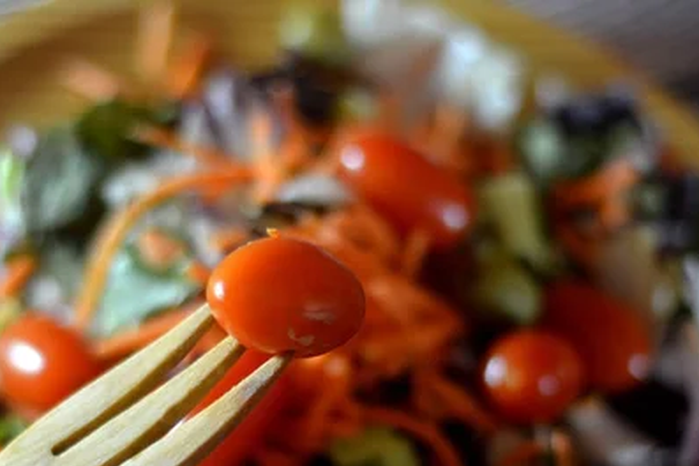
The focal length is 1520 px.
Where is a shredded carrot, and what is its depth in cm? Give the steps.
Location: (129, 219)
Opposite edges: (76, 302), (248, 168)
Size in the image = √((248 - 76)² + (302 - 168)²) = 218 px
Actual size ≈ 4.6 cm
Depth = focal length × actual size / size in the image = 1520 × 4.6 / 218 = 32.1 cm
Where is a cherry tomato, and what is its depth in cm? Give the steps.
Location: (286, 297)
Opposite edges: (207, 283), (362, 311)
Size in the image = √((362 - 207)² + (311 - 283)²) = 158 px
Actual size ≈ 2.4 cm
Depth = focal length × actual size / size in the image = 1520 × 2.4 / 158 = 23.1 cm
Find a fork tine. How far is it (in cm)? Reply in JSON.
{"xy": [180, 447], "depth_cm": 23.3}
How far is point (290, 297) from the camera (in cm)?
23.4
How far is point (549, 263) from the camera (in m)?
0.337
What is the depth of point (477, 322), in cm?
33.1
